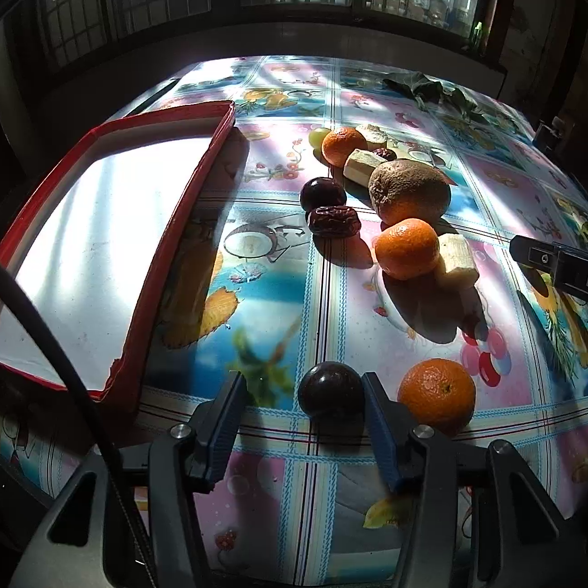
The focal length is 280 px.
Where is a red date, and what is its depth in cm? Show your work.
Position in the image: (327, 221)
Opposite edges: (308, 223), (359, 220)
Span in the image = √((359 − 308)² + (223 − 220)²) = 51 px
Physical span ≈ 3.1 cm
Distance = focal length × physical span / span in the image = 280 × 3.1 / 51 = 17.0 cm
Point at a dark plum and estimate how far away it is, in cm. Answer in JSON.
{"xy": [319, 191], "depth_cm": 16.6}
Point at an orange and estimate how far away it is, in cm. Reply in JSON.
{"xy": [437, 391], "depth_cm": 9.7}
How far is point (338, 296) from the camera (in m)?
0.151
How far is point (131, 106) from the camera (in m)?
0.318
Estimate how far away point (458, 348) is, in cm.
13.8
